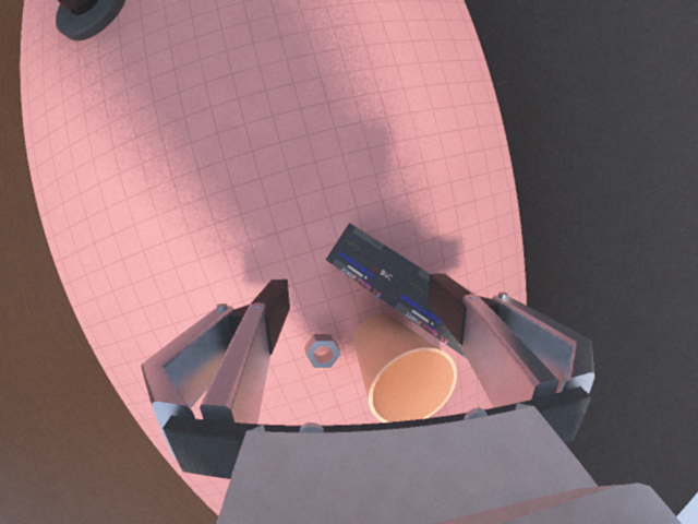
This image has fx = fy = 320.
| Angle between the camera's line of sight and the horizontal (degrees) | 72 |
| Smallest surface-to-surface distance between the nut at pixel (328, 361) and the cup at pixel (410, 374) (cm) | 1.6 |
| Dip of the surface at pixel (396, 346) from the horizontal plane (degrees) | 83 |
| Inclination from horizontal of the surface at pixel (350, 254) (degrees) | 40 |
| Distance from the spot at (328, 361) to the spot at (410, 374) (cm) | 8.6 |
